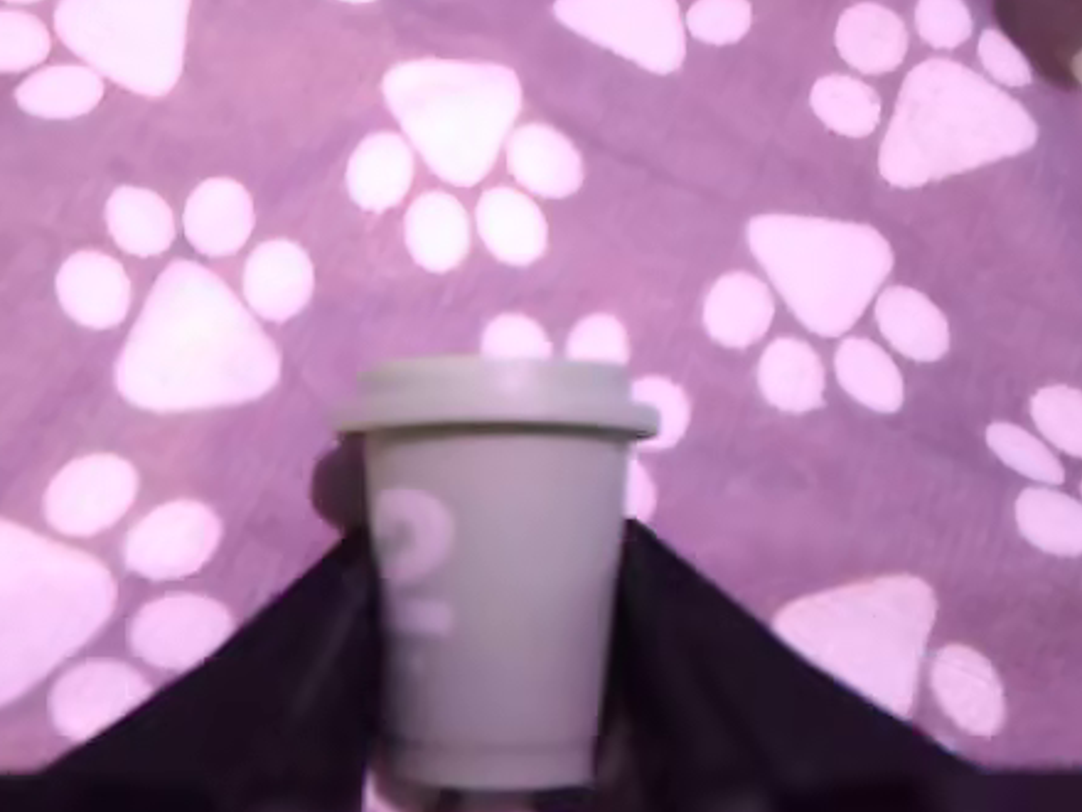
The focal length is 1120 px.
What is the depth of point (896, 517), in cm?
14.4
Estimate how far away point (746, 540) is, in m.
0.140
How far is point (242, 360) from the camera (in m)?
0.141
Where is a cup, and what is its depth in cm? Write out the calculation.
Position in the image: (493, 456)
Edges: (488, 787), (501, 359)
Size in pixels = sqrt((501 - 488)^2 + (787 - 359)^2) = 428 px
True size ≈ 4.2 cm
Distance from the camera = focal length * true size / size in pixels = 1120 * 4.2 / 428 = 11.0 cm
